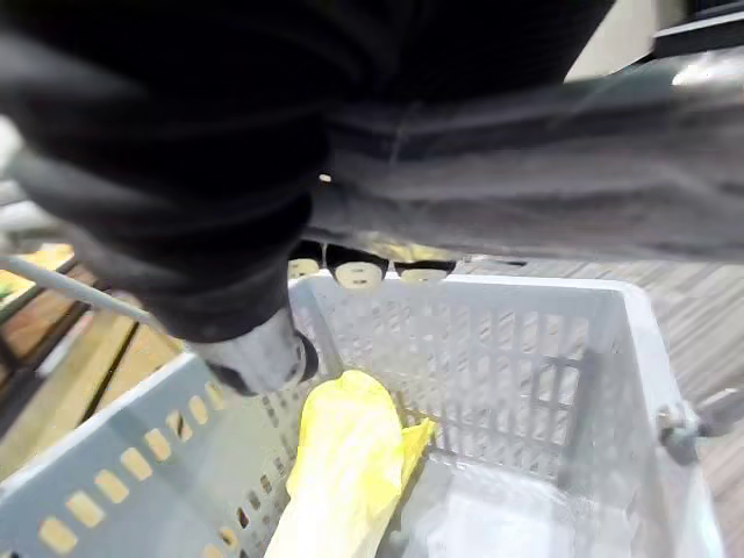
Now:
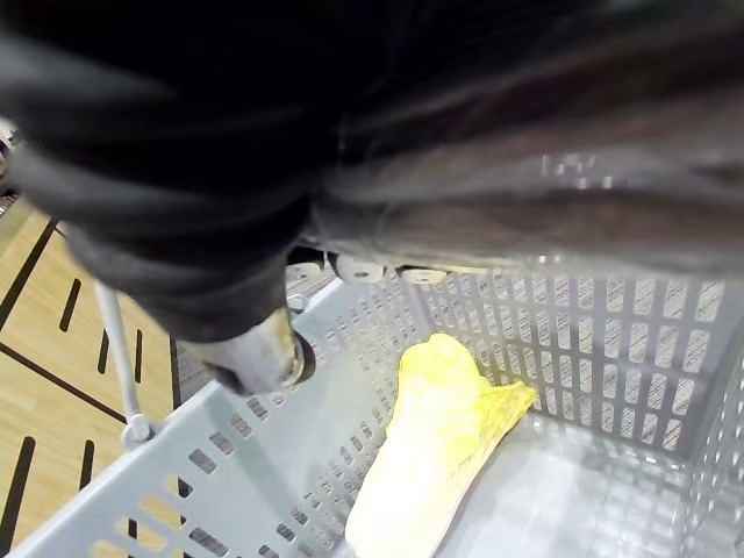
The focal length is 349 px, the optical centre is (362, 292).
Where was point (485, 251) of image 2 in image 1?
moved
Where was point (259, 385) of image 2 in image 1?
on the gripper
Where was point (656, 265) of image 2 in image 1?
moved
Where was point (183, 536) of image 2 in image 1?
out of view
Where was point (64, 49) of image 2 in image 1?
on the gripper
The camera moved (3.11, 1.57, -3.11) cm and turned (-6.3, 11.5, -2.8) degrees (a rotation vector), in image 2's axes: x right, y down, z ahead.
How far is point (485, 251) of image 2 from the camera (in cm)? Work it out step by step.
In image 1: it moved, so can't triangulate
Depth ≈ 6.7 cm
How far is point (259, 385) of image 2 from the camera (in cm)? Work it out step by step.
In image 1: it moves with the camera, so can't triangulate
Depth ≈ 9.6 cm
